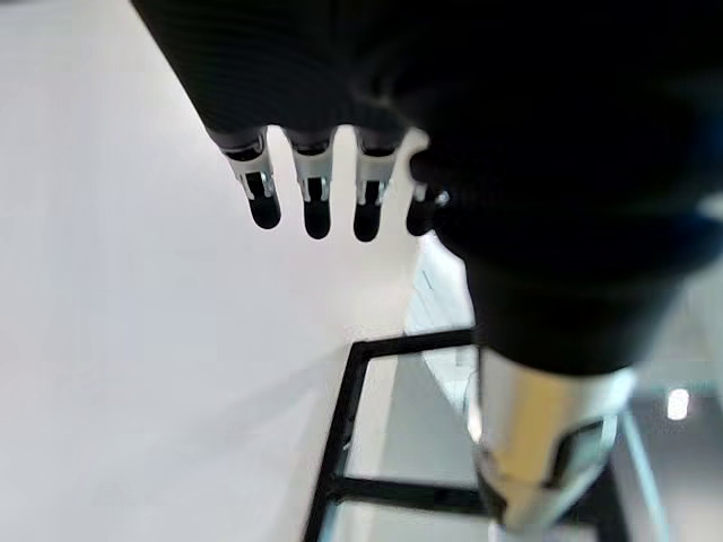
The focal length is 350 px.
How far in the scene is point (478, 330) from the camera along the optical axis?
6.1 centimetres

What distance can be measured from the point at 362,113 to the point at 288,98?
0.053ft

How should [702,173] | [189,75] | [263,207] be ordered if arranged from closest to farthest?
[702,173] < [189,75] < [263,207]

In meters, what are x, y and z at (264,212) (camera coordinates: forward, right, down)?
(0.184, -0.055, -0.041)

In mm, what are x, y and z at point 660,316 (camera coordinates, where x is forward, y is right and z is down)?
(51, 42, 3)

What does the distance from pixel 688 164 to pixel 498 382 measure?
39 mm

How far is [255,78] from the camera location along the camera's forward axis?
0.223 ft

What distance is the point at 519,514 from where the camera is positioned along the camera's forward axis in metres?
0.076

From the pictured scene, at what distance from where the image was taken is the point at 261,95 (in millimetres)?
73

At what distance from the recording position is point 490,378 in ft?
0.204

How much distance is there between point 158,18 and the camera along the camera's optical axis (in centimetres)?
5.6

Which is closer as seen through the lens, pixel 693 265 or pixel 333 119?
pixel 693 265

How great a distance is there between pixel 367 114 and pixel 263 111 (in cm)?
2.3

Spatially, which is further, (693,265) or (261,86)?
(261,86)

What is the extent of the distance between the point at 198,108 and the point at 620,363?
0.100m

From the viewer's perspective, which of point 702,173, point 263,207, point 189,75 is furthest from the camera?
point 263,207

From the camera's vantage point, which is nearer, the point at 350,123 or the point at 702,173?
the point at 702,173

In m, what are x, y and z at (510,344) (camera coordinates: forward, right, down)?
(0.056, 0.022, 0.008)

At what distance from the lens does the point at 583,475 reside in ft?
0.244

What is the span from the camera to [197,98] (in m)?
0.078

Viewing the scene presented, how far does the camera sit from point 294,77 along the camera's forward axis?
6.6 centimetres

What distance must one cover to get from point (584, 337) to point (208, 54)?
0.078m

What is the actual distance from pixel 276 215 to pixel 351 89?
0.453ft
